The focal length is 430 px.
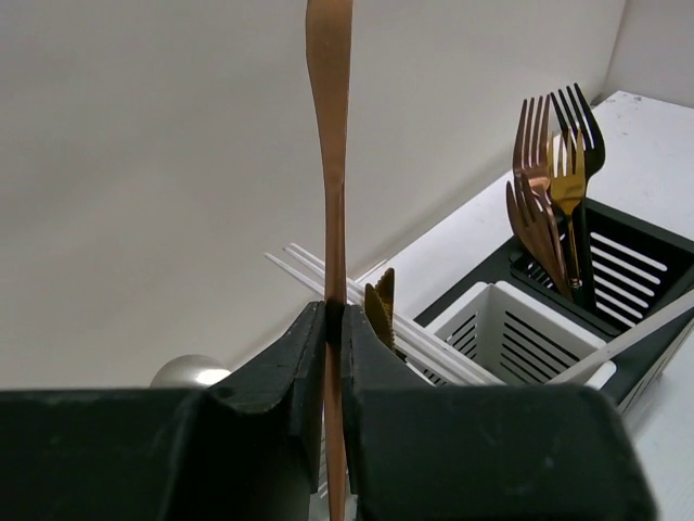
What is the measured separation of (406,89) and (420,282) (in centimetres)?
18.5

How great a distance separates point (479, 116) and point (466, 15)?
0.367 ft

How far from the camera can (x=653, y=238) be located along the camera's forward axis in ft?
0.849

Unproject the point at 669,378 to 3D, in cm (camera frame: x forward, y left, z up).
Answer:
(32.6, -24.8, -8.6)

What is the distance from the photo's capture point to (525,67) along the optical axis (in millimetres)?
469

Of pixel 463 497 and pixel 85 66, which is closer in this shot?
pixel 463 497

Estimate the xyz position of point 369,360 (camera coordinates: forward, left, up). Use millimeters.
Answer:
(92, -4, -20)

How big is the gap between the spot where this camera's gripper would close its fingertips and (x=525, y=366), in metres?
0.189

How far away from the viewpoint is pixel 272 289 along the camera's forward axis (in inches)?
15.35

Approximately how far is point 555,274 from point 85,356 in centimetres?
33.1

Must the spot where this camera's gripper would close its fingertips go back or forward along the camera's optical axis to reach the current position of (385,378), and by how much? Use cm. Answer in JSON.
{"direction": "back", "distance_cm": 6.7}

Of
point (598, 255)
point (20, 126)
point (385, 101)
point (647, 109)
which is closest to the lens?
point (20, 126)

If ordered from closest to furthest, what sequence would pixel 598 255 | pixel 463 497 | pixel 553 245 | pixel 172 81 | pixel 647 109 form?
pixel 463 497, pixel 172 81, pixel 553 245, pixel 598 255, pixel 647 109

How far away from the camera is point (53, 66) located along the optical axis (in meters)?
0.212

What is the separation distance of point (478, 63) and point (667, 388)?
32.8 cm

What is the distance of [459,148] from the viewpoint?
46.5 centimetres

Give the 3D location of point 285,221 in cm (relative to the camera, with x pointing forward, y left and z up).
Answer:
(36.0, 5.5, 3.8)

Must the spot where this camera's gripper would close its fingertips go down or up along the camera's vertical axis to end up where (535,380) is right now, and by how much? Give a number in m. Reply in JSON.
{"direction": "down", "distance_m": 0.060}

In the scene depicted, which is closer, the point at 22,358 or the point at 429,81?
the point at 22,358

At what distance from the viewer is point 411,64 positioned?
36.0 centimetres

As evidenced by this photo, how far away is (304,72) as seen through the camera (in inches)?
11.83

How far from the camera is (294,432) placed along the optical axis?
0.066 metres

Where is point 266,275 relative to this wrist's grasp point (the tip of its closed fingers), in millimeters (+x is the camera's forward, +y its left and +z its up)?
(227, 68, 9)

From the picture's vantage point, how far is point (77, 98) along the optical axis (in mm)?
225

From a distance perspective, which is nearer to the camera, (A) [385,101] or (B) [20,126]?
(B) [20,126]

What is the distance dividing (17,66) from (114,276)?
13.3cm

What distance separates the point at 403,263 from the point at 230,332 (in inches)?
7.56
